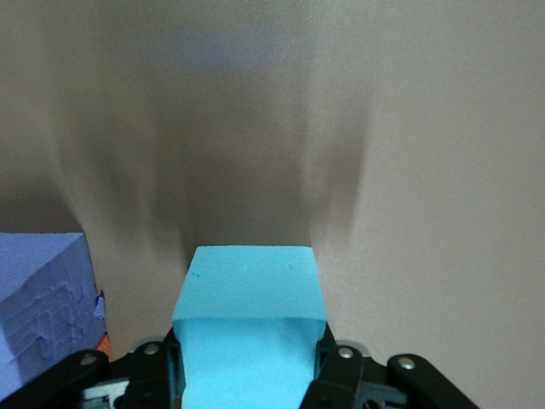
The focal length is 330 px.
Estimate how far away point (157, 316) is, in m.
0.185
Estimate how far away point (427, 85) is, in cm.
14.8
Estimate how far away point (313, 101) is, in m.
0.149
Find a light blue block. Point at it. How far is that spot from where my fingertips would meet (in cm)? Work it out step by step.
Where the fingertips would meet: pixel (254, 332), depth ≈ 16.4 cm
Light blue block: pixel (249, 317), depth ≈ 12.1 cm
Ahead = object depth − fingertip depth = 12.1 − 16.4 = -4.3 cm
Right of the fingertips ≈ 0.1 cm
Down from the fingertips ≈ -2.2 cm
Straight-line distance = √(ahead² + right² + down²) = √((-4.3)² + 0.1² + (-2.2)²) = 4.8 cm
